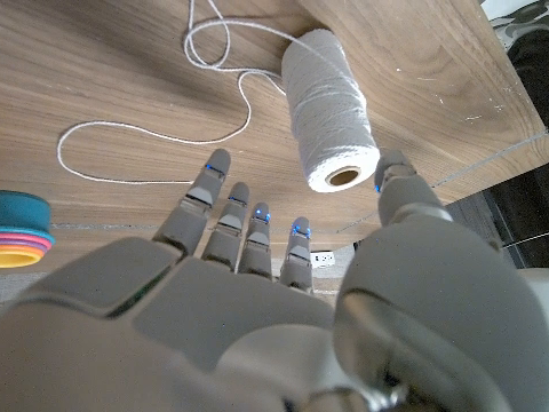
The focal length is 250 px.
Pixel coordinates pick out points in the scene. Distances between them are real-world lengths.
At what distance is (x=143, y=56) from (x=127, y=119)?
6.2 cm

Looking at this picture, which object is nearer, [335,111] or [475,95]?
[335,111]

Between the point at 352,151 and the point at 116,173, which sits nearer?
the point at 352,151

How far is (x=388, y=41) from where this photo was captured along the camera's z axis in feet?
0.688

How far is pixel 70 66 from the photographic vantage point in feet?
0.563

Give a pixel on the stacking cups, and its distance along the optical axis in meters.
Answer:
[7,227], 0.253 meters

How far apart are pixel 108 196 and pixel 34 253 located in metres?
0.090

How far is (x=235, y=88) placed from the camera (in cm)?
21.7

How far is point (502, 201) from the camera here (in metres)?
1.308

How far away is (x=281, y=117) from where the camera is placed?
25.9 cm

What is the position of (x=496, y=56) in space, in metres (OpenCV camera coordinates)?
(0.218, -0.135, 0.250)

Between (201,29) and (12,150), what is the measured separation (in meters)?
0.199

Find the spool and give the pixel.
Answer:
(328,109)

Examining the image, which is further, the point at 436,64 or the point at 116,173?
the point at 116,173

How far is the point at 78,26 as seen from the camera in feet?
0.502

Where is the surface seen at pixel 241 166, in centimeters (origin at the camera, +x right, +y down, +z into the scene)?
(-4.1, -4.6, 32.2)

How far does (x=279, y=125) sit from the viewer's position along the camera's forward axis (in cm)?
26.9

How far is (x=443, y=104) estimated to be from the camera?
300 millimetres

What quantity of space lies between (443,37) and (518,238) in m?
1.504
